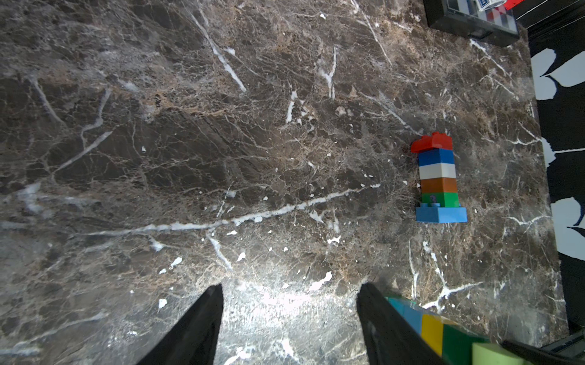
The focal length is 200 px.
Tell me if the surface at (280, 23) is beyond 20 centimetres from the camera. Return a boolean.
true
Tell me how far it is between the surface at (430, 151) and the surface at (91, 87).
38.9 centimetres
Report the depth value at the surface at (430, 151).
29.7 centimetres
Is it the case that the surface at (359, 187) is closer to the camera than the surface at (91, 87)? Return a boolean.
false
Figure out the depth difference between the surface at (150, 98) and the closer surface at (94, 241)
2.6 centimetres
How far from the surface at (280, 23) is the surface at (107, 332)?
31.9 centimetres
